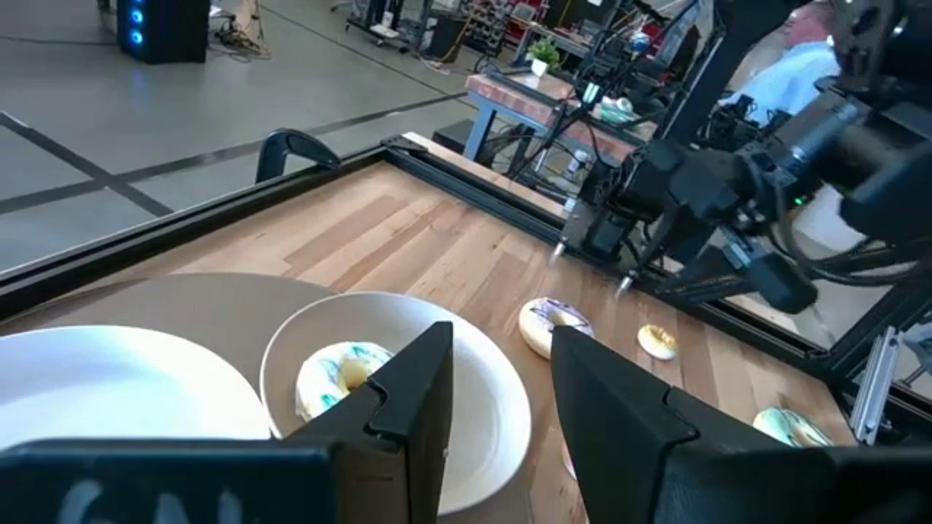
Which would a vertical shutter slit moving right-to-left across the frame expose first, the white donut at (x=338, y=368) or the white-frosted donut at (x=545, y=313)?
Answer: the white-frosted donut
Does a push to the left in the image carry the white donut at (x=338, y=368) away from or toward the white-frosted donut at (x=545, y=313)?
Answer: away from
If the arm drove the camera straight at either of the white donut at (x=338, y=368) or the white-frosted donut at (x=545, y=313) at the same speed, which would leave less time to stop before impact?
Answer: the white donut
